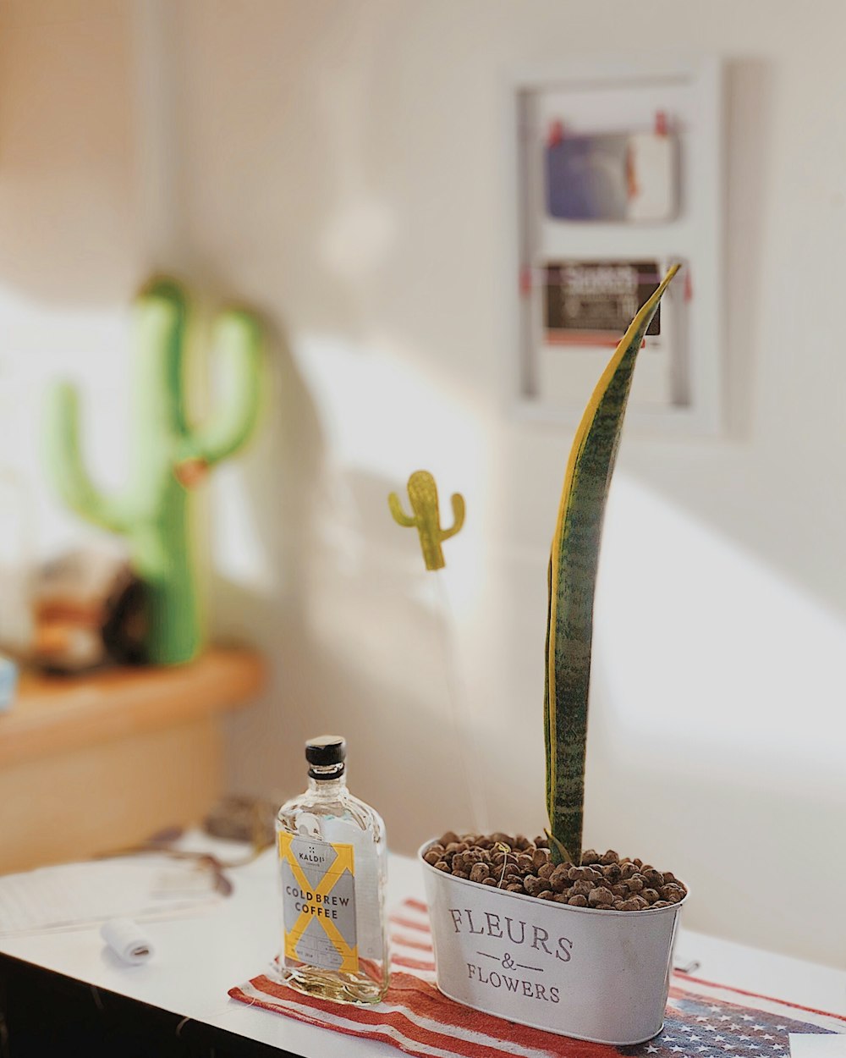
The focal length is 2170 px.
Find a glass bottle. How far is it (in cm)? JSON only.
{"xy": [333, 885], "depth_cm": 126.5}
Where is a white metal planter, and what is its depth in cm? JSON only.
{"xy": [552, 960], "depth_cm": 122.4}
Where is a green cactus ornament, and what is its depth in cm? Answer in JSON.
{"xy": [163, 457], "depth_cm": 164.5}
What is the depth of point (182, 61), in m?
1.675
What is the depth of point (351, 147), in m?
1.601
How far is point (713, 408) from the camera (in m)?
1.450
